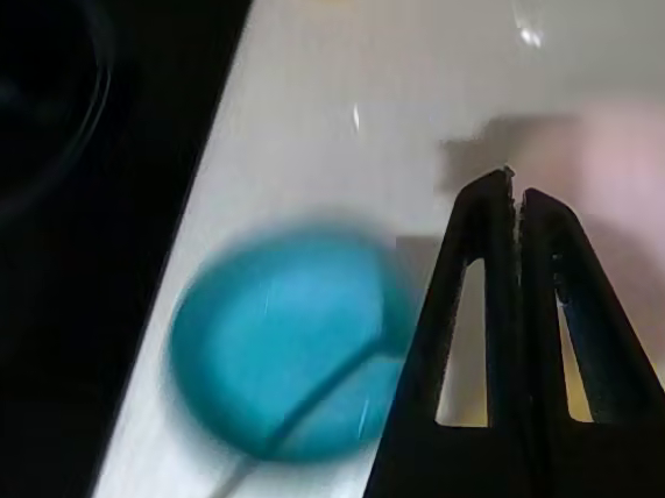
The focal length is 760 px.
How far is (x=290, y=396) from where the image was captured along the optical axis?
1.070ft

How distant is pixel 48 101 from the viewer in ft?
1.324

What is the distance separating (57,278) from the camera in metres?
0.370

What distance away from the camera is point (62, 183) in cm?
38.7

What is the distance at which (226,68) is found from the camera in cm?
39.8

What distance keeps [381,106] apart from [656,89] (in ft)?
0.470

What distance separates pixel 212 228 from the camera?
37.0 centimetres

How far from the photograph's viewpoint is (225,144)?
0.384 meters

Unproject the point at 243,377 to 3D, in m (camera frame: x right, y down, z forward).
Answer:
(-0.036, 0.054, 0.329)

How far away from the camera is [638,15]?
1.272 feet

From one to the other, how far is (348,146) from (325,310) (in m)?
0.090

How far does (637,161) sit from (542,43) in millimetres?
83

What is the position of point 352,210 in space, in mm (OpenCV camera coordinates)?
(11, -19, 367)

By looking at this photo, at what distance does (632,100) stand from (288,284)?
19.8 cm

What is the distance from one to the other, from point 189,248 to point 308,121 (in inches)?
3.38

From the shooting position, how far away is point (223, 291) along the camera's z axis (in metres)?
0.339

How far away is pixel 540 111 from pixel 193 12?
0.191 metres

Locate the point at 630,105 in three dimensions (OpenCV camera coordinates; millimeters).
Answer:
(153, -74, 369)
